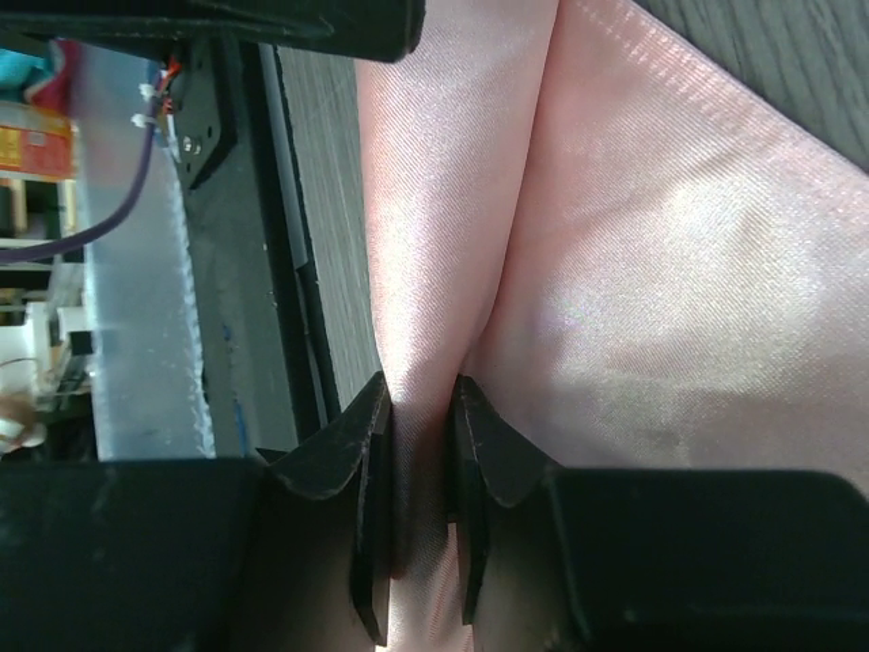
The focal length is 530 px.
Measured left/right from the fingertips, the cloth at [607, 237] sits 4cm to the right.
The distance between the camera and the cloth at [607, 237] comes out to 12cm.
